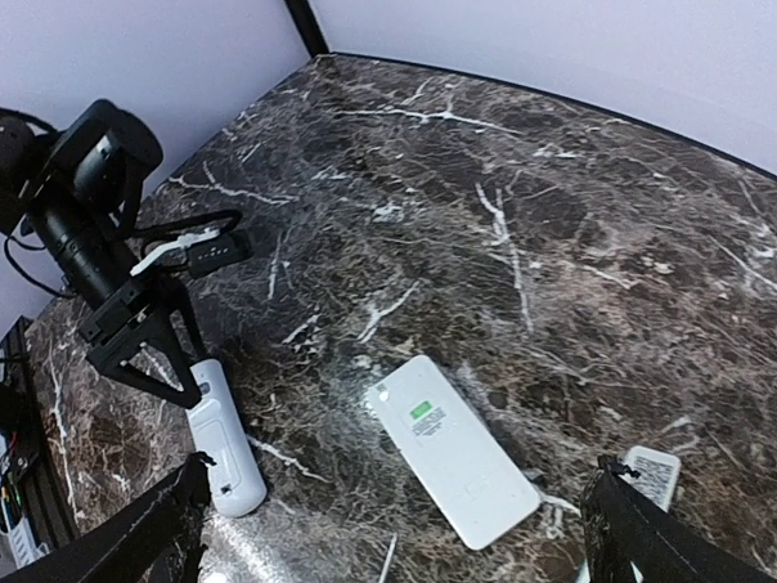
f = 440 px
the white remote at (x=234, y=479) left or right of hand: left
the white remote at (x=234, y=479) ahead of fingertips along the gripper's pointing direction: 13.2 centimetres
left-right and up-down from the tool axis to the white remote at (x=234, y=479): 11.8 centimetres left, 17.3 centimetres down
